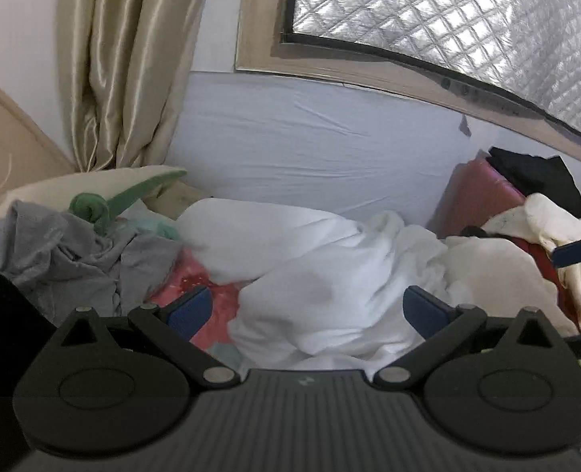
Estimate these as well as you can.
- In this photo, does the point at (338, 58) lie less than 1 meter from the point the shot was taken from? Answer yes or no.
- yes
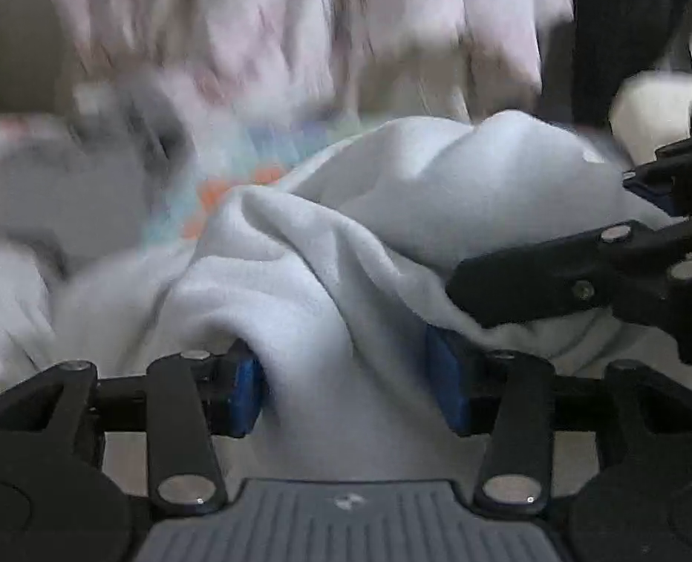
- In this photo, does the point at (272, 284) lie less than 0.052 meters from the point the shot was taken from? Answer yes or no.
- no
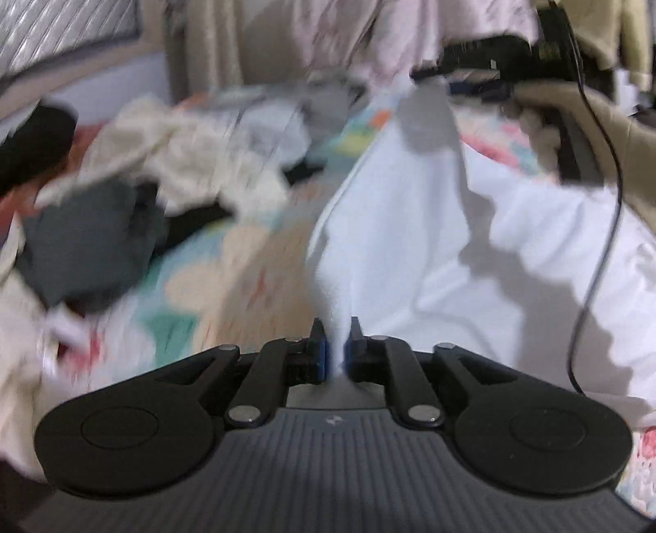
- In this photo, does the point at (203, 319) lie less than 0.48 meters from the point the shot was taken from? Answer yes or no.
- yes
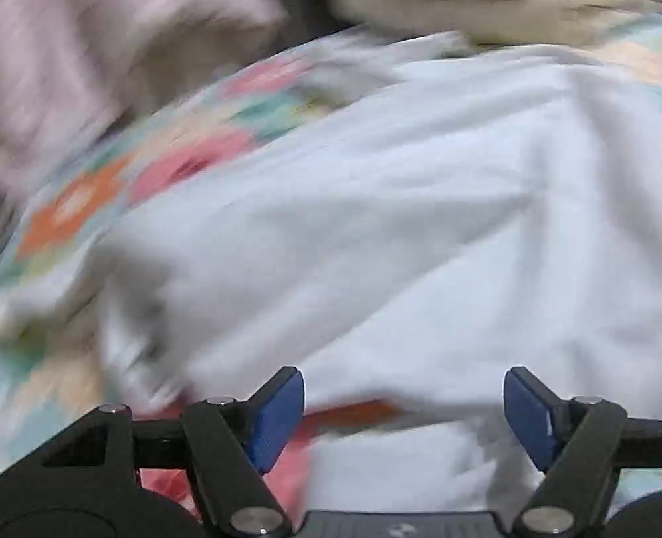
- In this photo, does the point at (468, 530) lie less than 0.1 meters from the point the shot was taken from? Answer yes or no.
- yes
